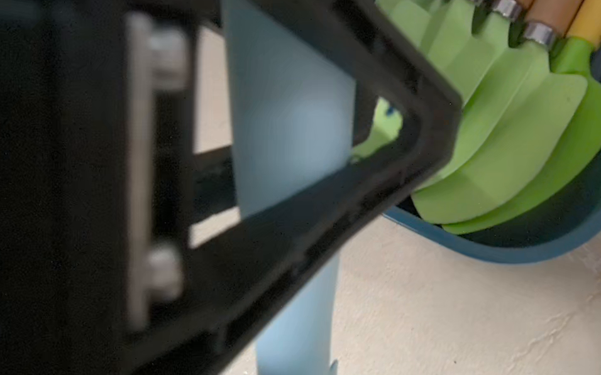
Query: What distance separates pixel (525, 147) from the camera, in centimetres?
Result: 19.8 cm
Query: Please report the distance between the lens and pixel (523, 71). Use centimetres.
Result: 20.7 cm
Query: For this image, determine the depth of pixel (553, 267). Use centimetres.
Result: 20.9 cm
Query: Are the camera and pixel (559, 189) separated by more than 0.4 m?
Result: nope
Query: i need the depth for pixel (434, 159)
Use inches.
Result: 3.9 in
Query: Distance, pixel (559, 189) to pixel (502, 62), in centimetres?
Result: 6.8 cm
